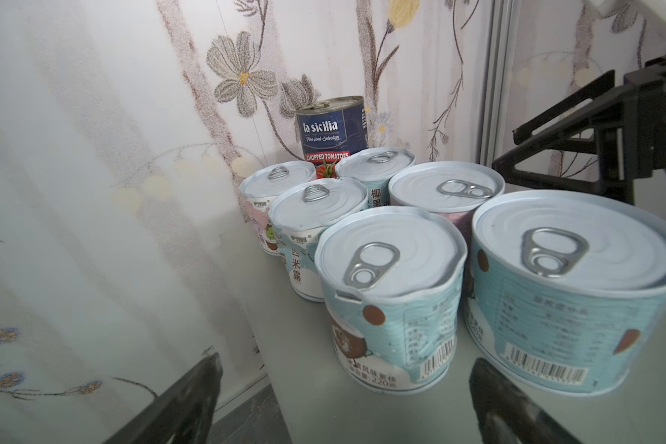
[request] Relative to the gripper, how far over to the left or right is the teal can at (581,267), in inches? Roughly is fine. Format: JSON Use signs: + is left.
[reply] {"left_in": -4}
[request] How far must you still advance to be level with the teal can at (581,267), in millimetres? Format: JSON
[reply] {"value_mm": 17}
